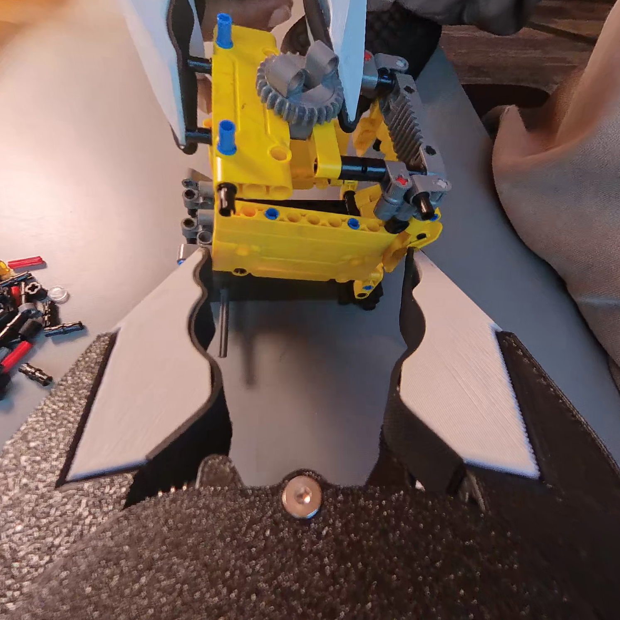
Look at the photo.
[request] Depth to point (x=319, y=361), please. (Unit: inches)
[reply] Looks like 7.2 inches.
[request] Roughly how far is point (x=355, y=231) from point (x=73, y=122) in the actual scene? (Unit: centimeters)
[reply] Straight line: 25.7 centimeters.
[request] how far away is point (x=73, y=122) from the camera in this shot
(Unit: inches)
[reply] Depth: 9.5 inches.
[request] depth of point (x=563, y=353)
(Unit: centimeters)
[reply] It's 19.4 centimeters away.
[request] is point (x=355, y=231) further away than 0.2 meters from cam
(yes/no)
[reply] No.
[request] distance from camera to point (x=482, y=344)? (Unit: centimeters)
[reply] It's 8.7 centimeters away.
